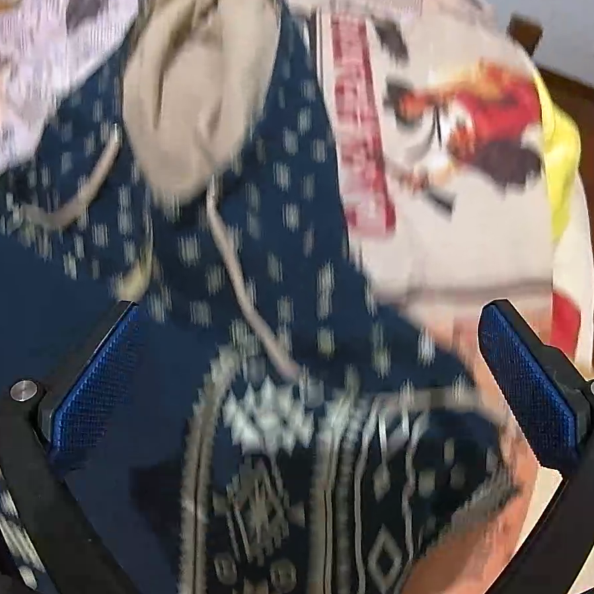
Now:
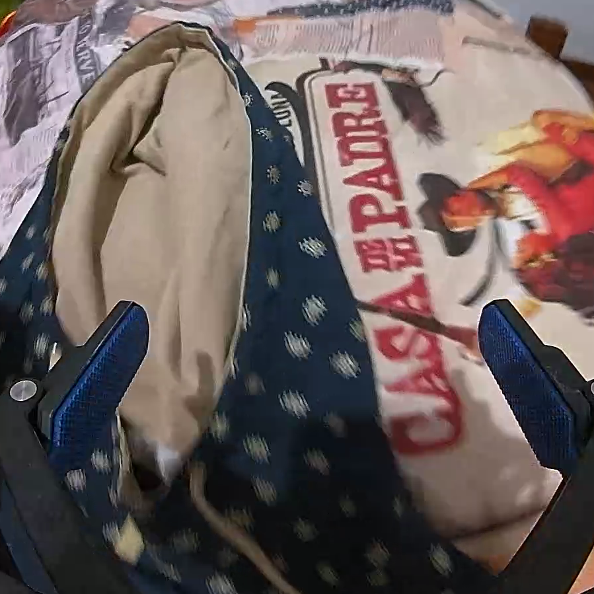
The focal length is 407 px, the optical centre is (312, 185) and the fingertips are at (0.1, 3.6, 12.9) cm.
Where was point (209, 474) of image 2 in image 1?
[222, 196]
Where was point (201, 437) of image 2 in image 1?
[223, 171]
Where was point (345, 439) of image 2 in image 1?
[313, 203]
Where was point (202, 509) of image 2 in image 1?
[212, 220]
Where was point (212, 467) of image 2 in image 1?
[224, 195]
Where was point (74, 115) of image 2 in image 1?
[142, 9]
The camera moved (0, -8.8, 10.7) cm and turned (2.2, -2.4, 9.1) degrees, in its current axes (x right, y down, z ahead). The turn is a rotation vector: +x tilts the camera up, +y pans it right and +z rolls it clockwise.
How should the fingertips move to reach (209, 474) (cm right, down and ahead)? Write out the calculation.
Match in image 1: (222, 196)
Lens distortion: too large to triangulate
Depth by eye ≈ 12.4 cm
Right of the camera ≈ -3.9 cm
Down from the camera ≈ 11.1 cm
From the fingertips = (right, down, depth) − fingertips = (-3.9, 11.1, 12.4) − (0.1, 3.6, 12.9) = (-4.0, 7.5, -0.5) cm
Between the fingers? no
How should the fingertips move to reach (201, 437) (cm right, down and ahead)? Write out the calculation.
Match in image 1: (223, 171)
Lens distortion: too large to triangulate
Depth by eye ≈ 12.9 cm
Right of the camera ≈ -4.2 cm
Down from the camera ≈ 9.6 cm
From the fingertips = (right, down, depth) − fingertips = (-4.2, 9.6, 12.9) − (0.1, 3.6, 12.9) = (-4.3, 6.0, 0.0) cm
Between the fingers? no
